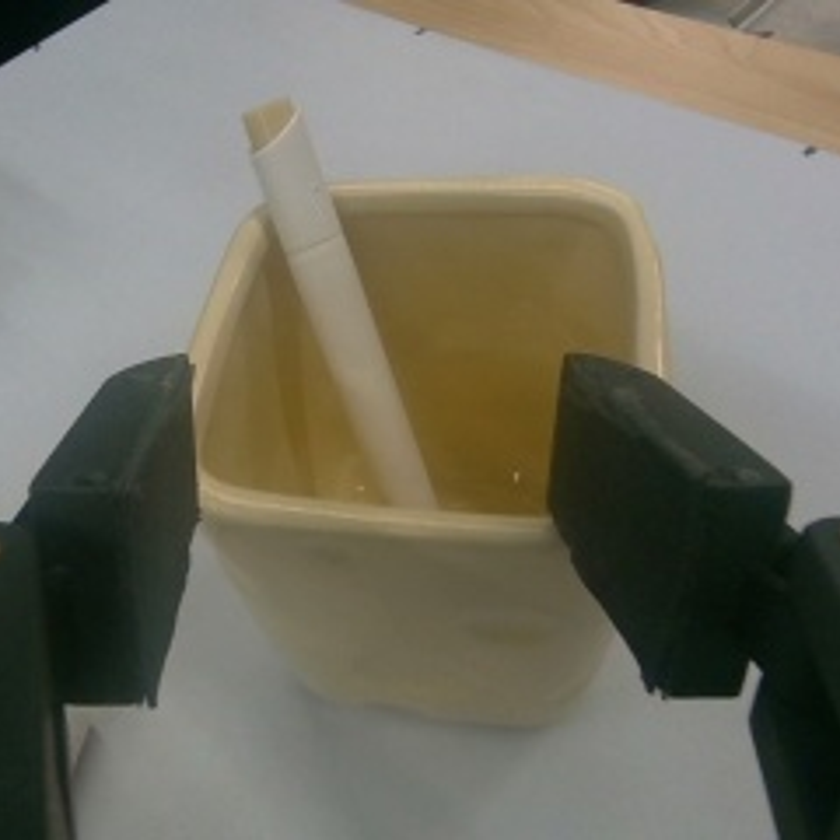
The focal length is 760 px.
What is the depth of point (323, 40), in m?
0.410
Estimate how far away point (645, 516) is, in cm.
8.0
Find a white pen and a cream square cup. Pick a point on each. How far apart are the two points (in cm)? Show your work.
White pen: pixel (341, 316), depth ~ 15.8 cm
Cream square cup: pixel (421, 614), depth ~ 13.5 cm
Gap in the image plane ~ 5.8 cm
Depth gap = 15.8 - 13.5 = 2.3 cm
Total distance = sqrt(gap in the image plane**2 + depth gap**2) = sqrt(5.8**2 + 2.3**2) = 6.2 cm
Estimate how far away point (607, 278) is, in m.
0.153
